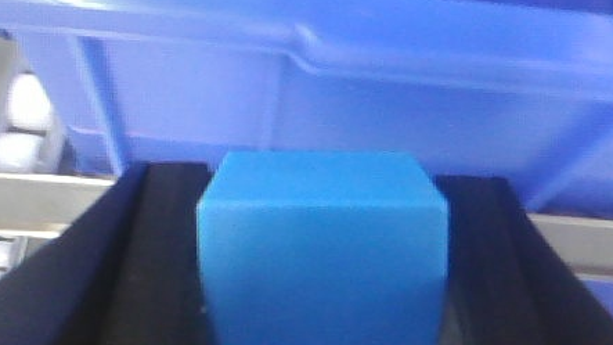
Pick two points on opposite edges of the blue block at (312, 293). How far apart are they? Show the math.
True size ≈ 3.3 cm
Endpoints: (205, 293), (443, 293)
Size in pixels = 443 − 205 = 238 px
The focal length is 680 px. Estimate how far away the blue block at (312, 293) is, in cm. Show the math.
Depth = focal length × true size ÷ size in pixels = 680 × 3.3 ÷ 238 = 9.4 cm
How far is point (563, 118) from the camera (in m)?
0.243
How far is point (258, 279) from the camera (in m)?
0.094
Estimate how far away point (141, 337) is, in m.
0.082
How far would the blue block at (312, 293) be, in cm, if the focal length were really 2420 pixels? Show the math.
Depth = focal length × true size ÷ size in pixels = 2420 × 3.3 ÷ 238 = 33.6 cm
